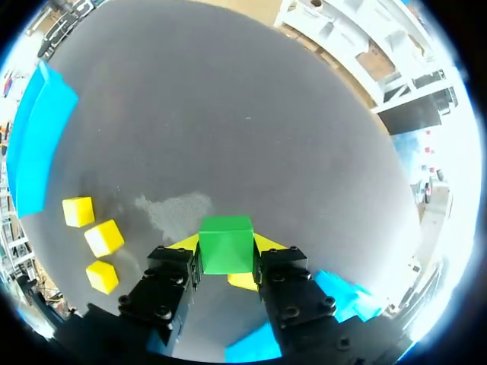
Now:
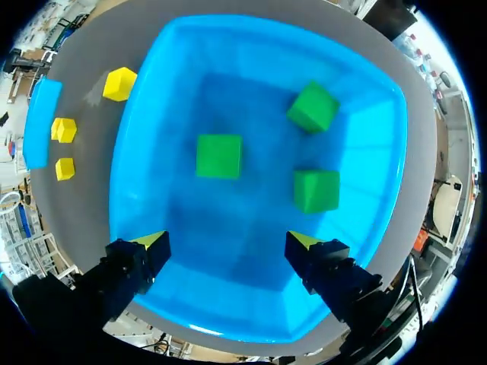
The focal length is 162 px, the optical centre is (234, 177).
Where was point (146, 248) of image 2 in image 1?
on the gripper
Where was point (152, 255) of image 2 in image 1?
on the gripper
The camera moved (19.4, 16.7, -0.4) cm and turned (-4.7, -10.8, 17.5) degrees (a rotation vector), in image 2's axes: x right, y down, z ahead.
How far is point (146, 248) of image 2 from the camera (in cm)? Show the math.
Same point in image 1: it moves with the camera, so can't triangulate
Depth ≈ 7.2 cm
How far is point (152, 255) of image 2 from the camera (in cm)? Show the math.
Same point in image 1: it moves with the camera, so can't triangulate
Depth ≈ 7.6 cm
